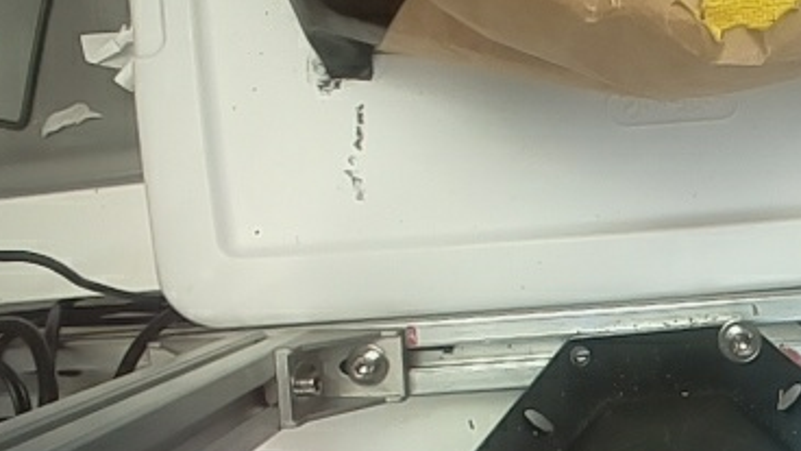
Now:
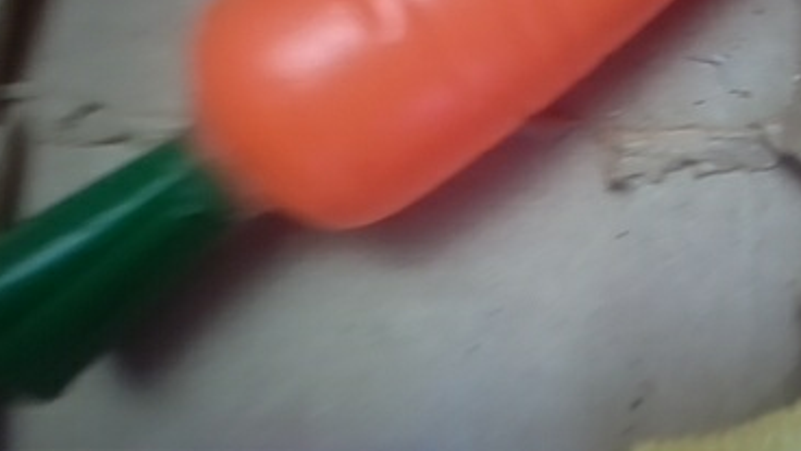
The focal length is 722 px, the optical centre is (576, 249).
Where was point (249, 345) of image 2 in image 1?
out of view
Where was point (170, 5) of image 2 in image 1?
out of view
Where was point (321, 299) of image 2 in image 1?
out of view
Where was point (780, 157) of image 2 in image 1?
out of view
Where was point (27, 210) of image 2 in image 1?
out of view
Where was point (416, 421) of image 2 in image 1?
out of view
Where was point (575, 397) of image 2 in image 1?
out of view
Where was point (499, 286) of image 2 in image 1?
out of view
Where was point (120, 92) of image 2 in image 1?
out of view
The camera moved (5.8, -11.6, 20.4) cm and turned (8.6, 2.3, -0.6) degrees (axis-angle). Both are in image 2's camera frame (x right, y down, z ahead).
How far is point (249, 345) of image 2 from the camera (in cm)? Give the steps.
Same point in image 1: out of view, so can't triangulate
Estimated depth: about 8.6 cm
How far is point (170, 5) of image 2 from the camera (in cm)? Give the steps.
Same point in image 1: out of view, so can't triangulate
Estimated depth: about 9.1 cm
